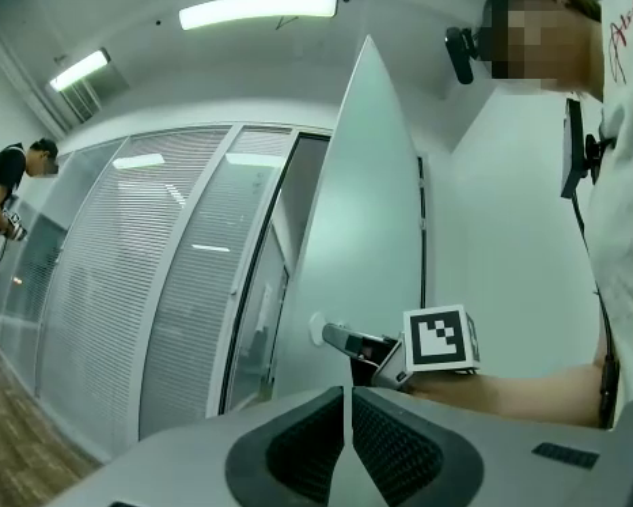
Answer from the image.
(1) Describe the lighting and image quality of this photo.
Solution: The scene is brightly lit by ceiling lights, with a greenish tint, wide-angle distortion and slight softness.
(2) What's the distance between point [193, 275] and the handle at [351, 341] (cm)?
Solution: Approx. 96.2 centimeters
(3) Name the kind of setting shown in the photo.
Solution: An indoor office-like space with glass partitions
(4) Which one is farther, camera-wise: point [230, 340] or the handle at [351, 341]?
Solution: Point [230, 340]
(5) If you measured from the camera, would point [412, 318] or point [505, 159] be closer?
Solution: Point [412, 318]
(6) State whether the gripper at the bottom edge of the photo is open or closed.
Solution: The gripper looks closed or nearly closed, with its two dark textured pads close together.
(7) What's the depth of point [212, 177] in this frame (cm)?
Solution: Approx. 120.8 centimeters
